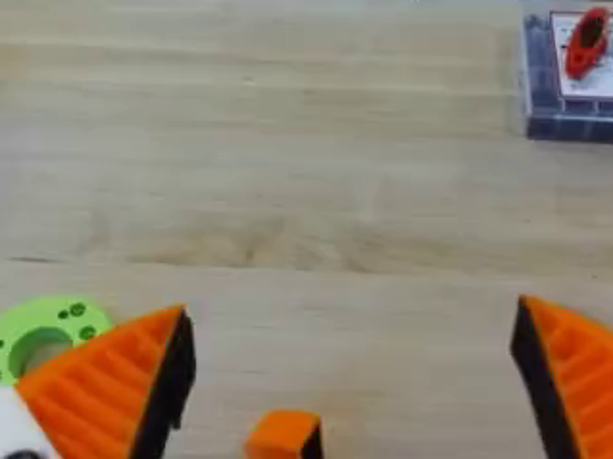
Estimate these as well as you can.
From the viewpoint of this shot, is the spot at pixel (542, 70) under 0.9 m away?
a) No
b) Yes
b) Yes
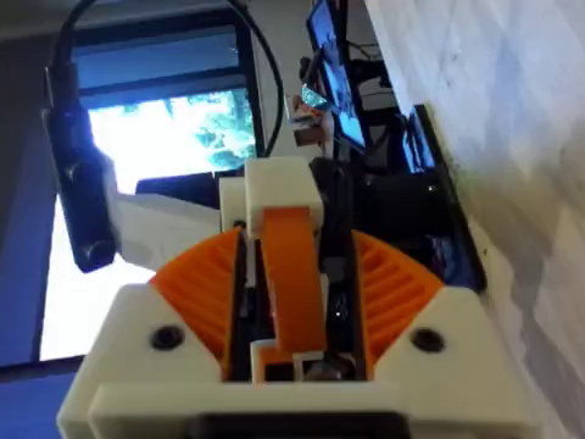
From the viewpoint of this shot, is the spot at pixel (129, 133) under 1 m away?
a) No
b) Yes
a) No
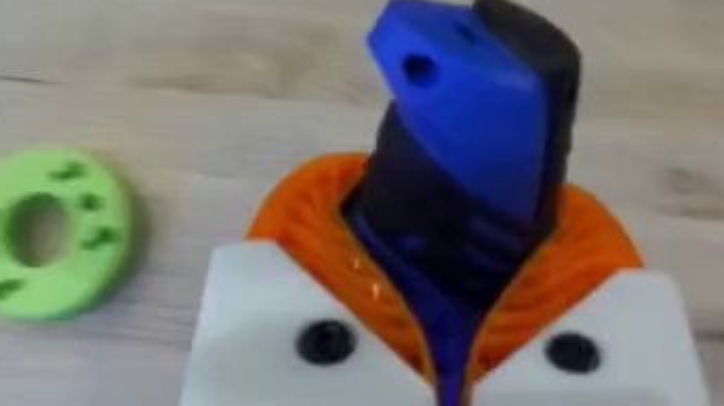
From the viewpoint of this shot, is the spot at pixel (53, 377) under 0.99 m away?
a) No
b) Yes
b) Yes
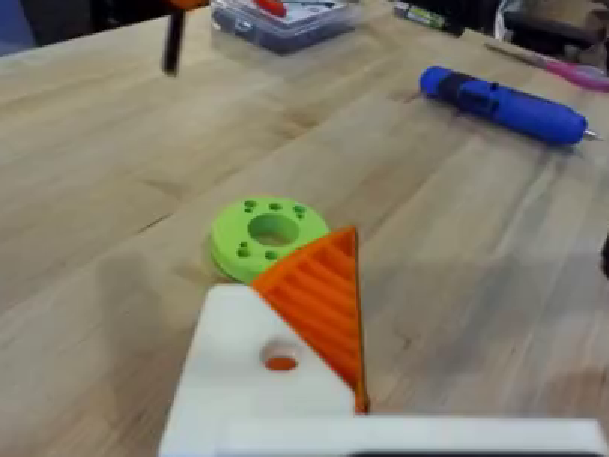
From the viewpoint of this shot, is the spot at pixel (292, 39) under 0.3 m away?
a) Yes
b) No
b) No
